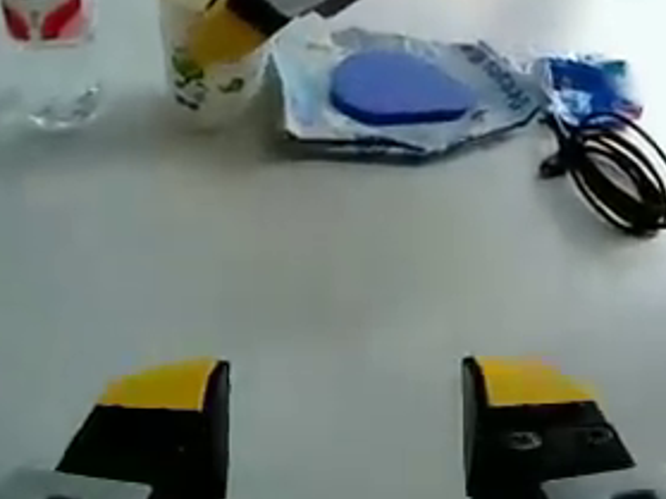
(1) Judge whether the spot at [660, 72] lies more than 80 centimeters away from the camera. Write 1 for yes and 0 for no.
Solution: 0
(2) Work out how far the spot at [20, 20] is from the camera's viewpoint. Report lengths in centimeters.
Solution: It's roughly 19.1 centimeters from the lens.
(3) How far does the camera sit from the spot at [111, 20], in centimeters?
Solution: About 33.0 centimeters.
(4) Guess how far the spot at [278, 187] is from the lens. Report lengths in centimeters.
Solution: I'd estimate 27.0 centimeters.
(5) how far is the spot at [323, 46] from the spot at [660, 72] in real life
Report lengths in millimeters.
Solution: About 469 millimeters.
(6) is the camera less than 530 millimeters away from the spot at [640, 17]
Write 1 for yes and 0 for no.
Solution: 0
